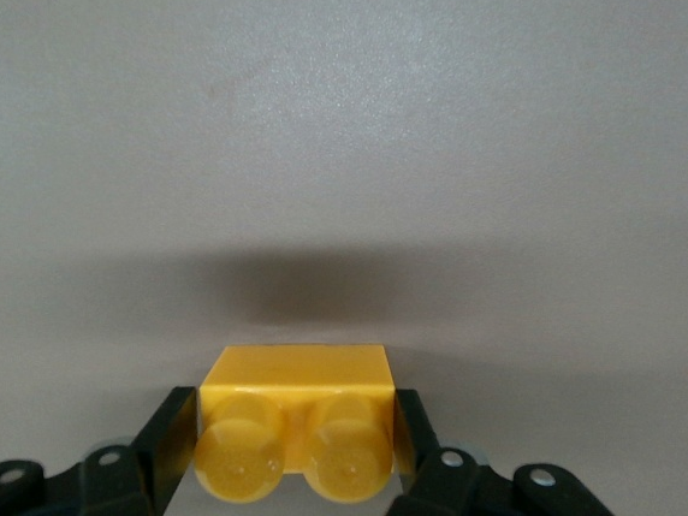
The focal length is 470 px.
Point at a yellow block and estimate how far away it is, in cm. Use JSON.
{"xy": [285, 408], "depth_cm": 14.5}
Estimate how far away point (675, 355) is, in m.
0.178
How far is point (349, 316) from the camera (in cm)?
17.7
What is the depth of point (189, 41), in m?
0.166
